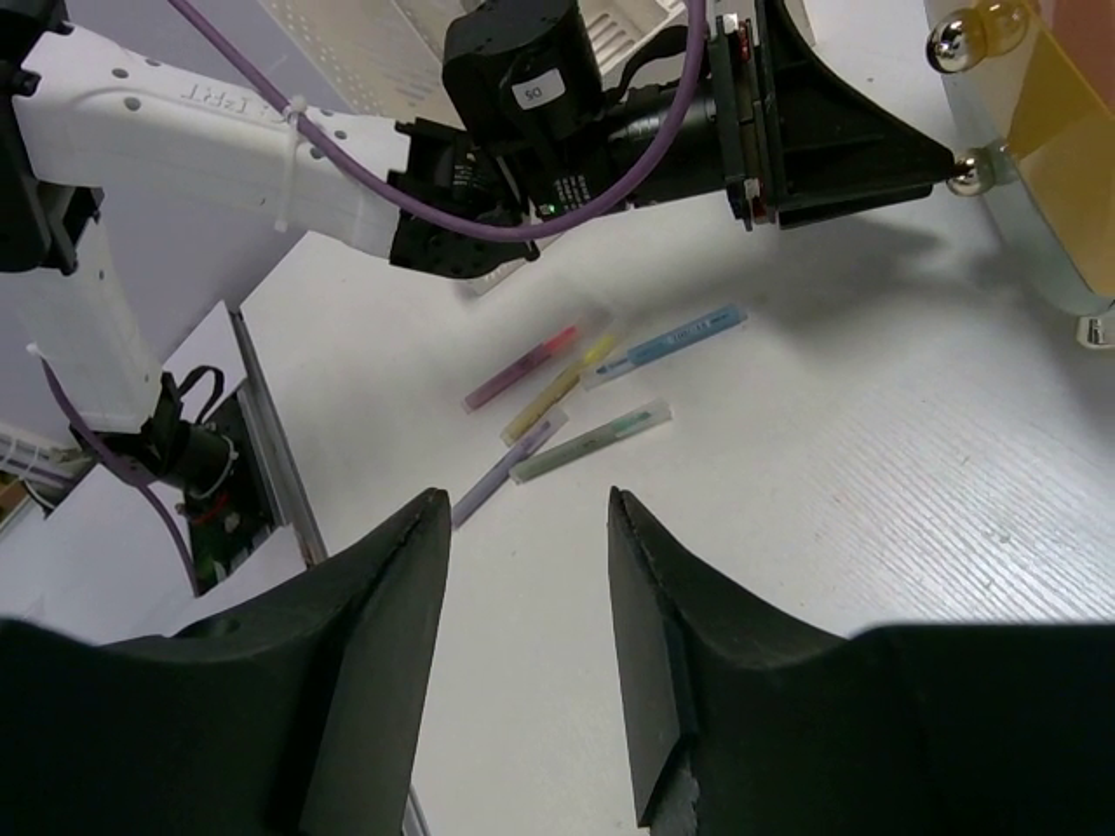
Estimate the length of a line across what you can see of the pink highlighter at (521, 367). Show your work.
Real size ≈ 13.1 cm
Endpoints: (464, 405), (606, 313)
Apparent size = √((606 - 464)² + (405 - 313)²) = 169 px
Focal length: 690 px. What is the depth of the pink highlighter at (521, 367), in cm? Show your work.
Distance from the camera = focal length · real size / apparent size = 690 · 13.1 / 169 = 53.5 cm
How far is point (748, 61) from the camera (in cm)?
31.4
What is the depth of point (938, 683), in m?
0.032
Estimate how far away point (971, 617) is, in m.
0.300
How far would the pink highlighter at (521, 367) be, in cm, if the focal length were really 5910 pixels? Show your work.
Distance from the camera = focal length · real size / apparent size = 5910 · 13.1 / 169 = 458.1 cm
